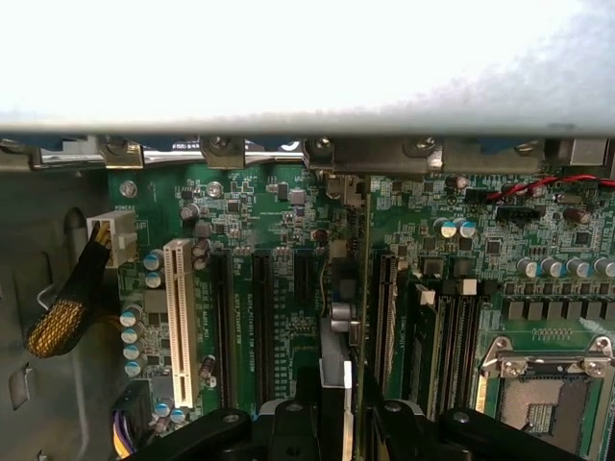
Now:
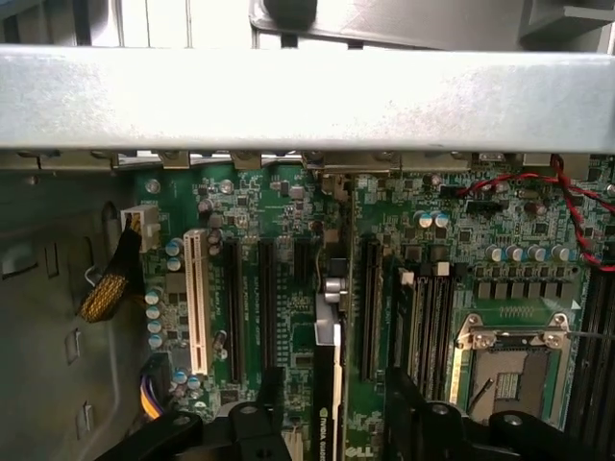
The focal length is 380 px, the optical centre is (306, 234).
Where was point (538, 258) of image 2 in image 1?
[580, 274]
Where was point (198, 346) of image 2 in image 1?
[182, 375]
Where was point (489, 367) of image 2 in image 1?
[519, 397]
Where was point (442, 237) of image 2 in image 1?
[467, 249]
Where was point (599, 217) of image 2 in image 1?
out of view
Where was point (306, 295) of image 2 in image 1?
[307, 315]
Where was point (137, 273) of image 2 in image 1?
[110, 290]
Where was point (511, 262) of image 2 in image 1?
[547, 278]
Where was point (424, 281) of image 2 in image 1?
[446, 301]
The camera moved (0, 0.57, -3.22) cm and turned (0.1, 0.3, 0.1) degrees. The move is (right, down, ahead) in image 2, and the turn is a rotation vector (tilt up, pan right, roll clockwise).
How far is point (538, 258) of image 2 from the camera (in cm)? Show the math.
Same point in image 1: (580, 274)
Lens distortion: small
Corrected for the turn = (580, 274) rotated by (-0.1, -0.3, -0.1) degrees = (577, 274)
Shift in x = 577 − 538 = 39 px
Pixels from centre = 577 − 306 = 271 px
Depth = (focal length × move right − pixels from centre × move ahead) ÷ shift = (380 × 0 − 271 × (-3.22)) ÷ 39 = (0 − (-872.62)) ÷ 39 = 872.62 ÷ 39 = 22.4 cm
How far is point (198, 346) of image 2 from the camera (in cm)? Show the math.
Same point in image 1: (182, 375)
Lens distortion: small
Corrected for the turn = (182, 375) rotated by (-0.1, -0.3, -0.1) degrees = (180, 376)
Shift in y = 376 − 346 = 30 px
Pixels from centre = 376 − 234 = 142 px
Depth = (focal length × move down − pixels from centre × move ahead) ÷ shift = (380 × 0.57 − 142 × (-3.22)) ÷ 30 = (216.6 − (-457.24)) ÷ 30 = 673.84 ÷ 30 = 22.5 cm
